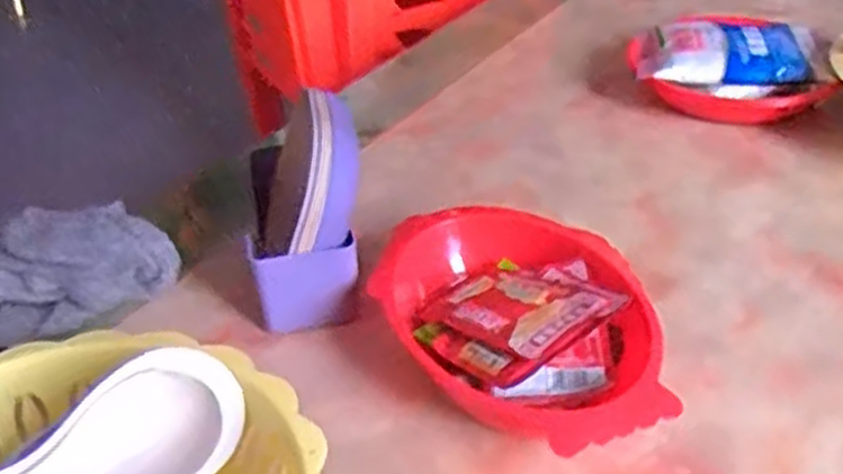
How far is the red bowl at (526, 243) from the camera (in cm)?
52.3
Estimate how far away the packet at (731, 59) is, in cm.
80.6
